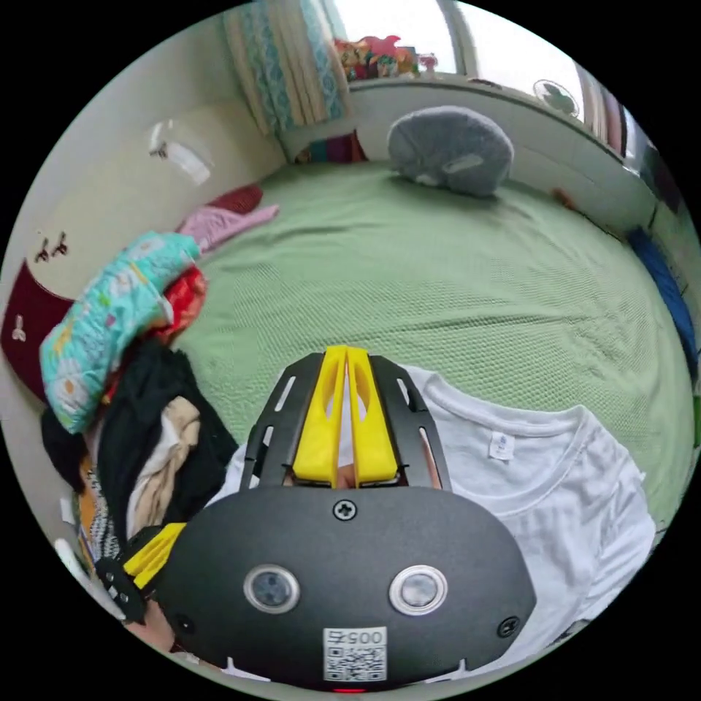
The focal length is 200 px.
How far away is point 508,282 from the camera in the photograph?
11.99 inches

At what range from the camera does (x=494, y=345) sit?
244mm

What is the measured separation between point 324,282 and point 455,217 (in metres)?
0.418

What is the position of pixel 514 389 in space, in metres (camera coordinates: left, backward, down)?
(-0.205, -0.209, 0.045)

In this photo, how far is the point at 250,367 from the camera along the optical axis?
29.5 centimetres

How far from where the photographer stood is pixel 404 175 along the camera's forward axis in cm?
59.8

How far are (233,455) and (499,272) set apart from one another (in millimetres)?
534

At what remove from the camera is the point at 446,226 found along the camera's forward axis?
1.371ft

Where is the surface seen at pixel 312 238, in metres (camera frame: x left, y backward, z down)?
(0.102, -0.455, -0.287)

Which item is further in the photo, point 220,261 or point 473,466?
point 220,261

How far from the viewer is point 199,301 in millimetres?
437

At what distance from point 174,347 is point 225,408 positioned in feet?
0.884

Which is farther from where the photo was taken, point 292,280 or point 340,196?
point 340,196

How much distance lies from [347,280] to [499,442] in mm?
334

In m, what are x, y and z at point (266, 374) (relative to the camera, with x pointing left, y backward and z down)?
(0.127, -0.281, 0.029)

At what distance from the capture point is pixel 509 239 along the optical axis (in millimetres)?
378

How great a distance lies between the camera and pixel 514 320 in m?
0.258

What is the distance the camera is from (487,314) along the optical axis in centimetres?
26.9

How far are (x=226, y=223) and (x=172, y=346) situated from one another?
1.761 ft

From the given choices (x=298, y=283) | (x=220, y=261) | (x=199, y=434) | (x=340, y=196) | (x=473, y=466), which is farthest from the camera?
(x=340, y=196)

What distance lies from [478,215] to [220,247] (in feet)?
2.705

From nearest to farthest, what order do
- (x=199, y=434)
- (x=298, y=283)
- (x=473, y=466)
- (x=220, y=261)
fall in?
(x=473, y=466), (x=199, y=434), (x=298, y=283), (x=220, y=261)

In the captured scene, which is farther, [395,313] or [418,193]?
[418,193]
